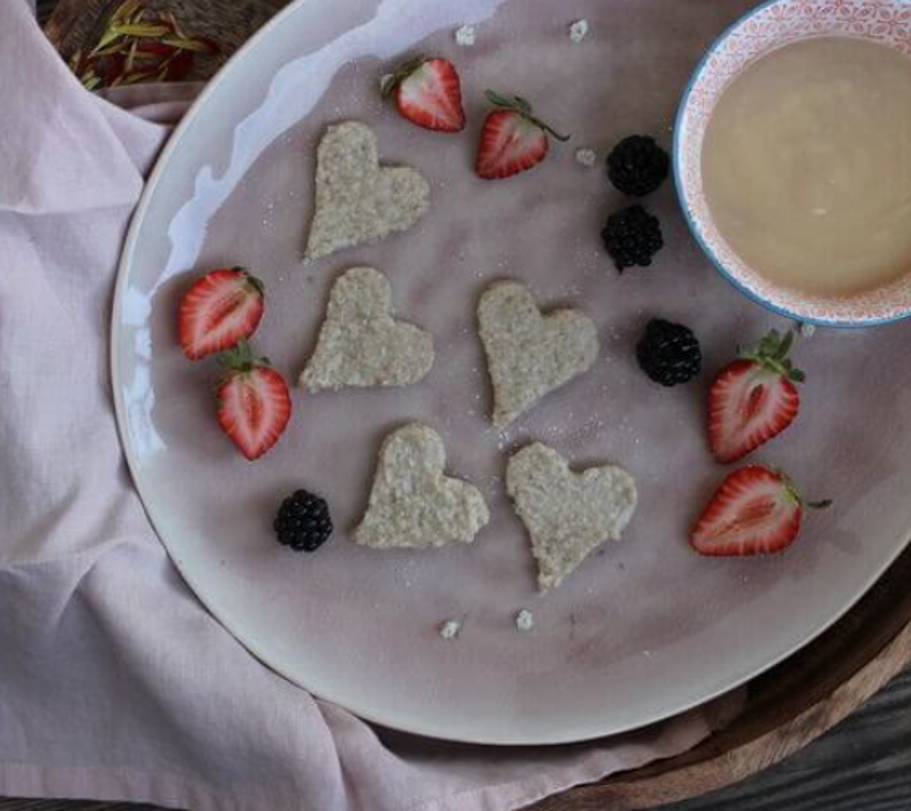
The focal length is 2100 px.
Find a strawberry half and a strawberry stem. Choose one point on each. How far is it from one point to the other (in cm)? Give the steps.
Strawberry half: at (751, 515), depth ≈ 70.8 cm
Strawberry stem: at (521, 110), depth ≈ 70.0 cm
Gap in the image plane ≈ 15.6 cm
Depth gap = 70.8 - 70.0 = 0.8 cm
Total distance = sqrt(gap in the image plane^2 + depth gap^2) = sqrt(15.6^2 + 0.8^2) = 15.6 cm
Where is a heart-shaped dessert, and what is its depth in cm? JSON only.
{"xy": [529, 348], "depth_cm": 70.9}
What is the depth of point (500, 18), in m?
0.712
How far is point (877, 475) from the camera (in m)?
0.719
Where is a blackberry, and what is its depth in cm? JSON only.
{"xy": [669, 353], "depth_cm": 69.5}
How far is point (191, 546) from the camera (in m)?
0.716
